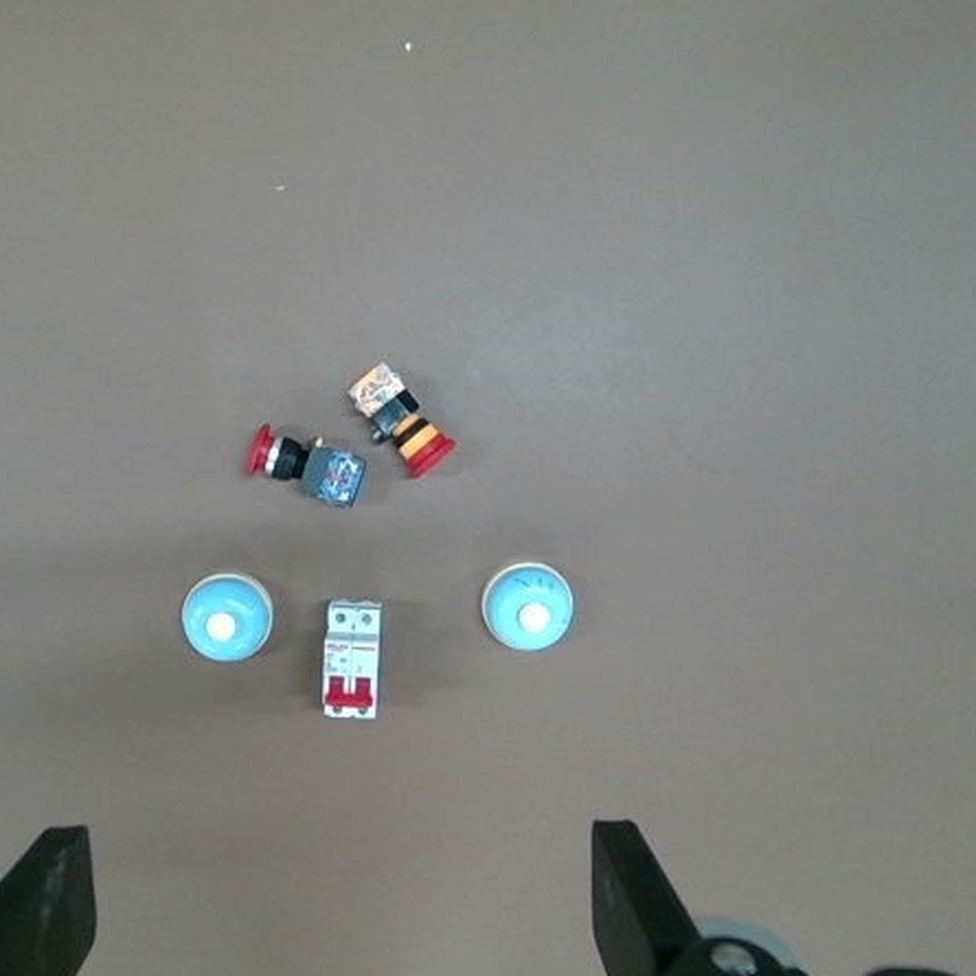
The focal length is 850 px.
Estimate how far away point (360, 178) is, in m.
0.58
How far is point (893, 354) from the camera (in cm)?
59.4
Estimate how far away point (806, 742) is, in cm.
62.8
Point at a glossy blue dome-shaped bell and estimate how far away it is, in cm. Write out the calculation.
Position in the image: (229, 604)
Edges: (228, 573), (228, 661)
Apparent size = 661 - 573 = 88 px
True size ≈ 6.1 cm
Distance from the camera = focal length * true size / apparent size = 850 * 6.1 / 88 = 58.9 cm
